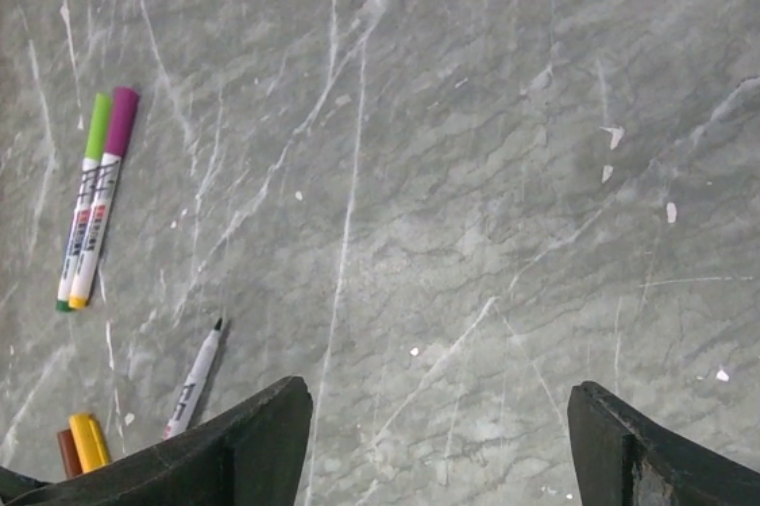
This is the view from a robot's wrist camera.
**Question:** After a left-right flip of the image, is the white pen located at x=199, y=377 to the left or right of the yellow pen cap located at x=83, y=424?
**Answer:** left

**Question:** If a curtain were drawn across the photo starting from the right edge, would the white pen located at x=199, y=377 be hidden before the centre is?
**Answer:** no

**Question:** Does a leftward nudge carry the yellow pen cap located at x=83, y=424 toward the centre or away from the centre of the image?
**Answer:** away from the centre

